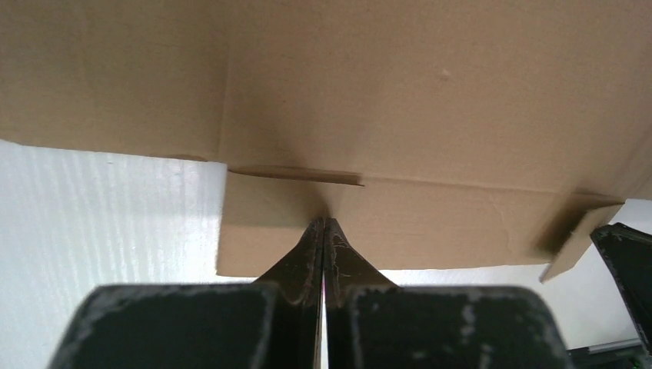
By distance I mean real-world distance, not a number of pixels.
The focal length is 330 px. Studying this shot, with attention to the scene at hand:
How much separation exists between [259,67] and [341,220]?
0.079 metres

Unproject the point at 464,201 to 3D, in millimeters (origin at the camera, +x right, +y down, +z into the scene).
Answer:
(73, 11, 175)

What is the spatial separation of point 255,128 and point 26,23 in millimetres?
69

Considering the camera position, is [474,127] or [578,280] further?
[578,280]

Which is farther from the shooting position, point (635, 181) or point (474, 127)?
point (635, 181)

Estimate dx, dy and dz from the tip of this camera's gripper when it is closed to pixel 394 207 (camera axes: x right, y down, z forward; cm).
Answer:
(3.5, -0.5, 1.5)

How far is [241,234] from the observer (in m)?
0.149

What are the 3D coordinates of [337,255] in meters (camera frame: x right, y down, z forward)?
(0.003, 0.022, 0.098)

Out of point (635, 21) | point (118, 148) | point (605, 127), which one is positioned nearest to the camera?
point (118, 148)

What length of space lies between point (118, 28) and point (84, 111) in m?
0.030

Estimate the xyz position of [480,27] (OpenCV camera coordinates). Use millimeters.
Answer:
(58, -58, 126)

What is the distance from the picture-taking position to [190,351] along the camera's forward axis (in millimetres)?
30

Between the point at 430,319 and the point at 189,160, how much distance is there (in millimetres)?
114

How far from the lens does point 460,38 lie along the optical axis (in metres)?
0.126

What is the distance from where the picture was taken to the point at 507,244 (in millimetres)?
206

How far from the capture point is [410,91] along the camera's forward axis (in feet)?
0.432

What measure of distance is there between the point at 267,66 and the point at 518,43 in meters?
0.100

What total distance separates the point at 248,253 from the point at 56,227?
0.075m

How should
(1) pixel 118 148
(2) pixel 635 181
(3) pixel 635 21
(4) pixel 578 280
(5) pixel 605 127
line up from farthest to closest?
(4) pixel 578 280 > (2) pixel 635 181 > (5) pixel 605 127 > (3) pixel 635 21 > (1) pixel 118 148

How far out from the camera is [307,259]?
3.75 inches

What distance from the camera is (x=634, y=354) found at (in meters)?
0.380

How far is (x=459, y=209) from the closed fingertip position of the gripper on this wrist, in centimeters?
7.8

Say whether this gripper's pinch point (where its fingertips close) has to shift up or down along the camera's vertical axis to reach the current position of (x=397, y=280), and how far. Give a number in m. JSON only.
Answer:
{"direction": "down", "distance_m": 0.042}

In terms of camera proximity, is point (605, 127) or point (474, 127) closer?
point (474, 127)

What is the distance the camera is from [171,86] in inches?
4.32

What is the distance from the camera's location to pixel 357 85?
0.125 m

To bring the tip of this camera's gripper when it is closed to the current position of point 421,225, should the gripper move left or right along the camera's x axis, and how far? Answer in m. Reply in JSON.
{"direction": "right", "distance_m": 0.052}
